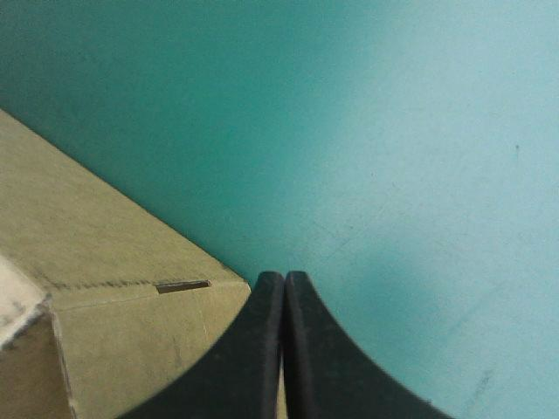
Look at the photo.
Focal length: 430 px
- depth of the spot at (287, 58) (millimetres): 328
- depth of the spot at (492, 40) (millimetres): 299
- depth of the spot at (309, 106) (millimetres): 319
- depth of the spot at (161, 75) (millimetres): 344
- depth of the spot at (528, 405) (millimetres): 259
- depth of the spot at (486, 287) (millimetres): 275
